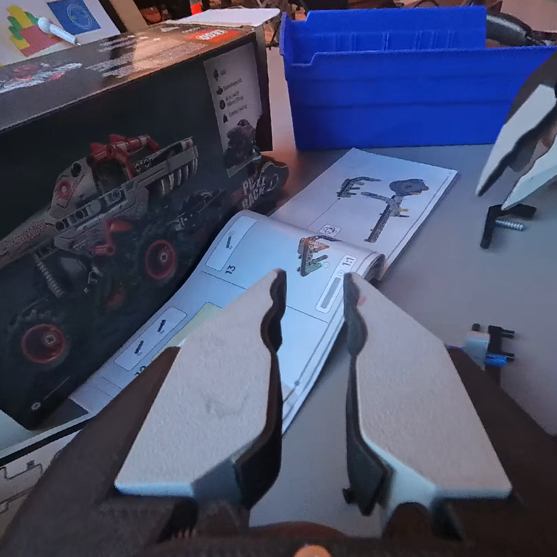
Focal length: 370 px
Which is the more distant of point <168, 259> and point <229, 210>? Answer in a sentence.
Point <229, 210> is further.

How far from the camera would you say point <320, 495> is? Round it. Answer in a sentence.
Point <320, 495> sits about 0.18 m away.

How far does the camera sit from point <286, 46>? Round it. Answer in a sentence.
That's 0.44 m.

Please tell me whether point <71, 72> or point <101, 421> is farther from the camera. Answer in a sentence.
Point <71, 72> is further.

